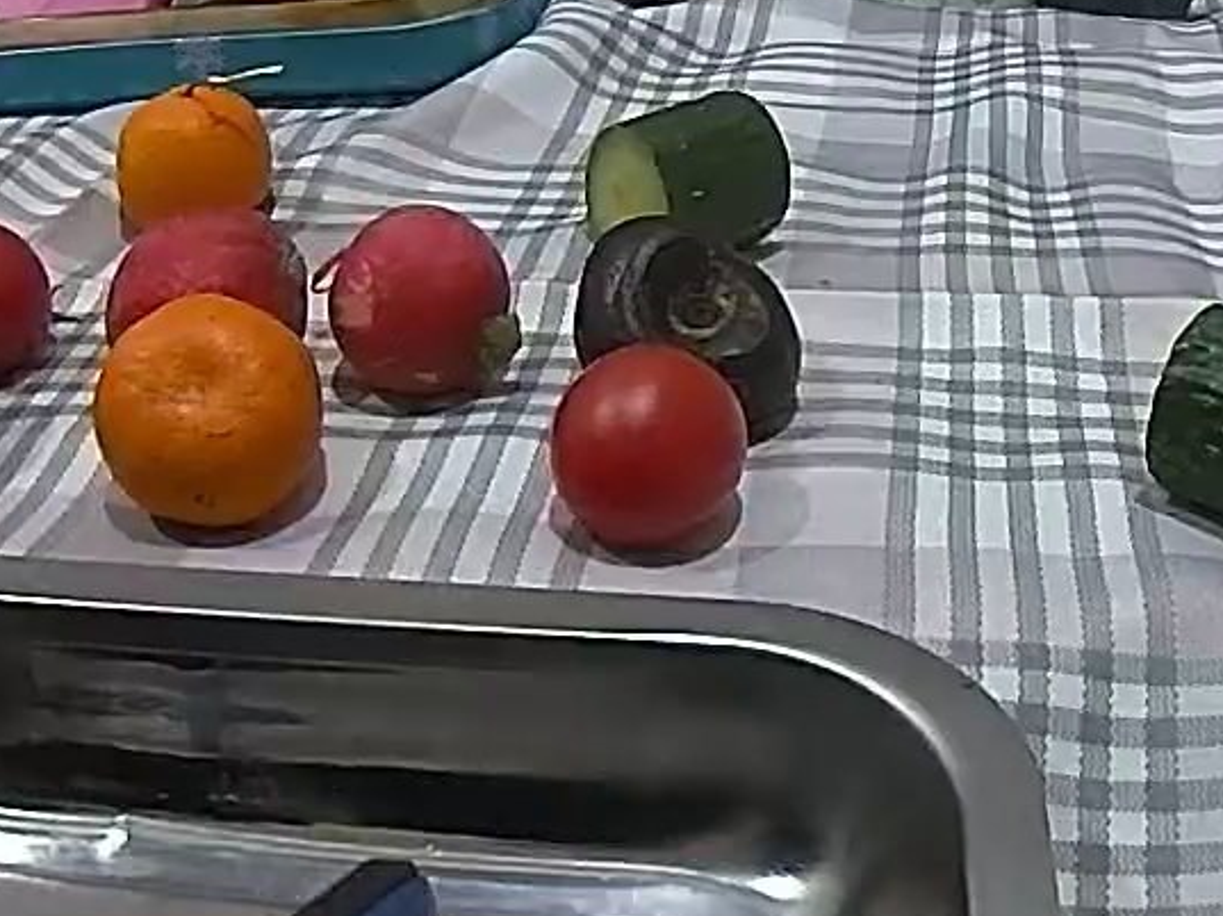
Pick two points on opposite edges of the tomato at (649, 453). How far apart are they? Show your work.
Physical size ≈ 3.4 cm
Opposite edges: (547, 453), (748, 453)
Size in pixels = 748 − 547 = 201 px
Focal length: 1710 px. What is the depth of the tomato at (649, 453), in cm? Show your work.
Distance from the camera = focal length × physical size ÷ size in pixels = 1710 × 3.4 ÷ 201 = 28.9 cm
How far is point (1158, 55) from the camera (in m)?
0.517
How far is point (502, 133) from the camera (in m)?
0.446
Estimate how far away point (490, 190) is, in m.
0.423
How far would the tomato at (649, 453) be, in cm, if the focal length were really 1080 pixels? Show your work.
Distance from the camera = focal length × physical size ÷ size in pixels = 1080 × 3.4 ÷ 201 = 18.3 cm
